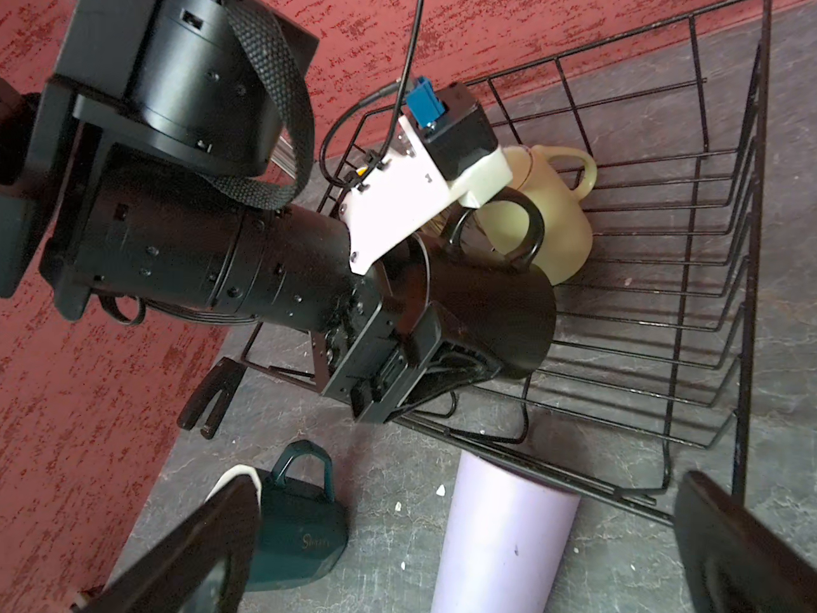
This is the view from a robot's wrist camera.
Prompt: Suppose the robot spins its wrist half a turn around the camera's viewing axis. Would the black mug at (494, 306) then appear right or left of the teal mug at (300, 531)?
1) right 2) left
Response: 2) left

Prompt: If the photo is rotated 180 degrees, on which side of the black mug at (494, 306) does the teal mug at (300, 531) appear, left or right?
1) left 2) right
Response: 2) right

Prompt: If the photo is cropped starting at the upper edge, would the pale green mug at (559, 214) be removed before the teal mug at (300, 531)?
1) no 2) yes
Response: 2) yes

